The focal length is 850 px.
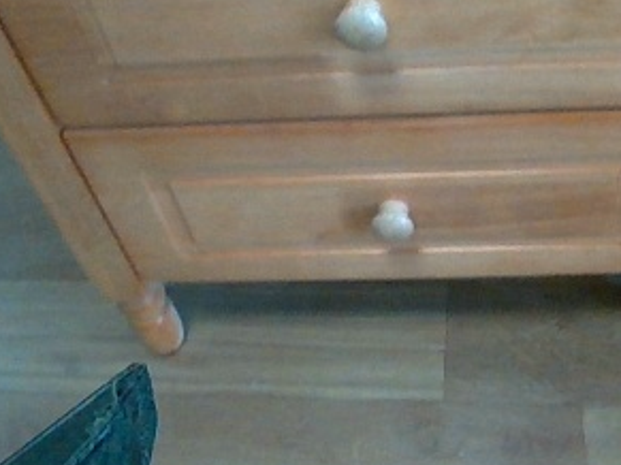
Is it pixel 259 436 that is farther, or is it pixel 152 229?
pixel 259 436

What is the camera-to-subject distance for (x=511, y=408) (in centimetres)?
62.6

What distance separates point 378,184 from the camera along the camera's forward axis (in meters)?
0.52

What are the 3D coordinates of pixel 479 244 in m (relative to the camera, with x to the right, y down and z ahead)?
(0.111, 0.008, 0.553)

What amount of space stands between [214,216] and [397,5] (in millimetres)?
207

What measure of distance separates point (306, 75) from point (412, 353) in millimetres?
297

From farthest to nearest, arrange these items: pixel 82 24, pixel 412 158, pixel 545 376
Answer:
pixel 545 376, pixel 412 158, pixel 82 24

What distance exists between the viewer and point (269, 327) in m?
0.72

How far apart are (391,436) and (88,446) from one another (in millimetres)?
568

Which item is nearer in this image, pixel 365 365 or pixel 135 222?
pixel 135 222

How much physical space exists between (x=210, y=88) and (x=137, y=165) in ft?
0.28

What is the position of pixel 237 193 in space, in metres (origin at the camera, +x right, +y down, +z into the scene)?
(-0.044, -0.025, 0.537)

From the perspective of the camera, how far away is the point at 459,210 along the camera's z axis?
20.71 inches

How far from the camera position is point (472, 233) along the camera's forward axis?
1.781ft

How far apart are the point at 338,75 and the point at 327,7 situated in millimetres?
43

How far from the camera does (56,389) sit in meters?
0.72

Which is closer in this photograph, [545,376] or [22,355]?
[545,376]

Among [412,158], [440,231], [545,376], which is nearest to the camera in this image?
[412,158]

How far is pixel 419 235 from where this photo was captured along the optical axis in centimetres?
55.1

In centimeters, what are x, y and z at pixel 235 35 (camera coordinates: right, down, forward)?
(-3.7, -10.1, 43.8)

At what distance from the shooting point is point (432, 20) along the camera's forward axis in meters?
0.41

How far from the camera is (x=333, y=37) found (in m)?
0.43

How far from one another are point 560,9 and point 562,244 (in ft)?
0.63
